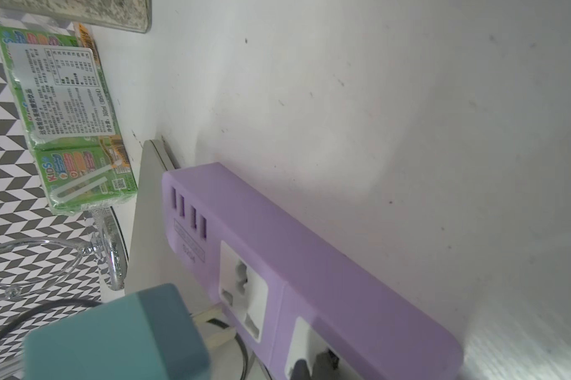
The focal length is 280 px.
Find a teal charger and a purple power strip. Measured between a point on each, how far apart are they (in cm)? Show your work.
Teal charger: at (117, 365), depth ≈ 8.7 cm
Purple power strip: at (396, 349), depth ≈ 8.0 cm
Gap in the image plane ≈ 8.4 cm
Depth gap = 8.7 − 8.0 = 0.7 cm
Distance = √(gap in the image plane² + depth gap²) = √(8.4² + 0.7²) = 8.4 cm
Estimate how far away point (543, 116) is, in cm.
6.4
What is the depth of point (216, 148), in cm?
16.1
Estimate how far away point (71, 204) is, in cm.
25.3
